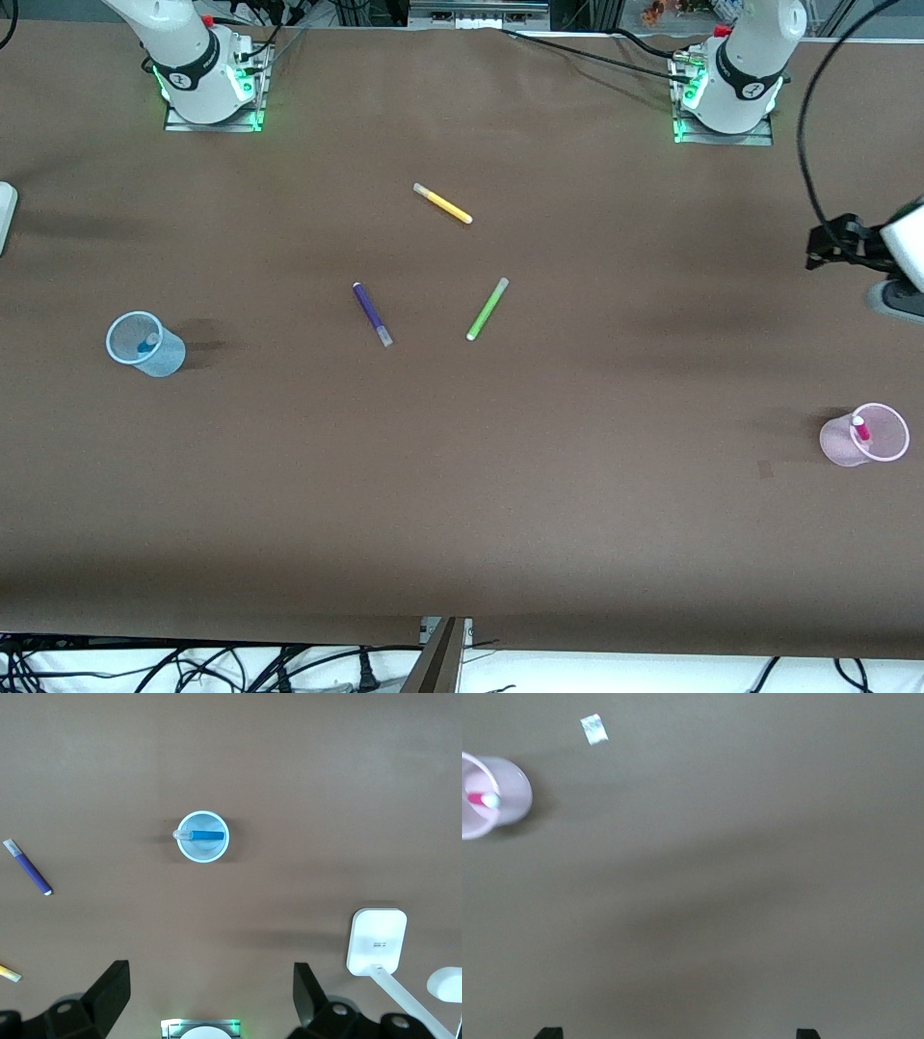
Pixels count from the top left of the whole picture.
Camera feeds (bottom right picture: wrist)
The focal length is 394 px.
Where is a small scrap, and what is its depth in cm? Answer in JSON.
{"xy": [593, 730], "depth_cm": 48.2}
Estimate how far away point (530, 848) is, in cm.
51.9
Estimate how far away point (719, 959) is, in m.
0.582
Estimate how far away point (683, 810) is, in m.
0.517
